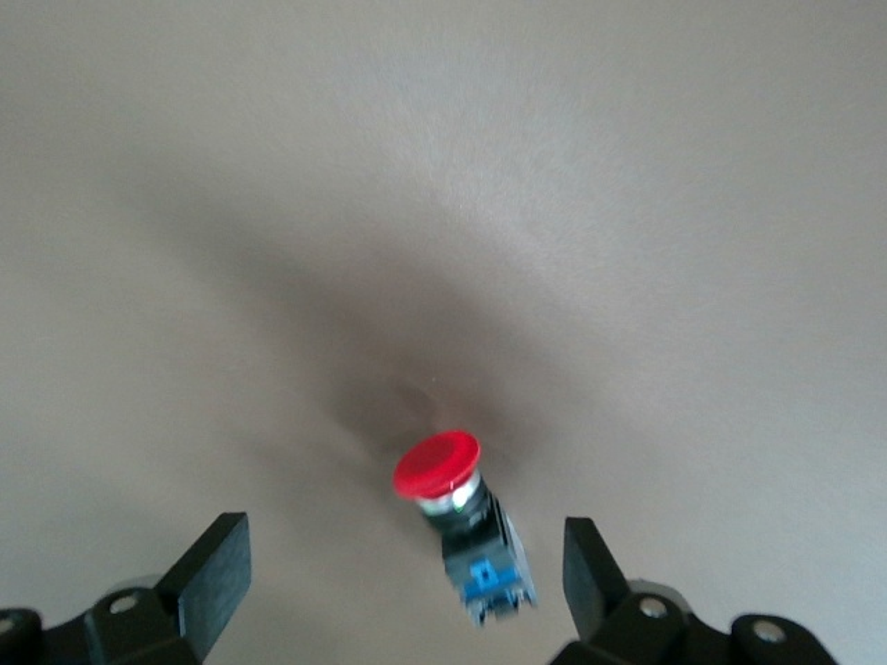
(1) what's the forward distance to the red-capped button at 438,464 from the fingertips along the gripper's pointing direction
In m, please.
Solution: ~0.053 meters
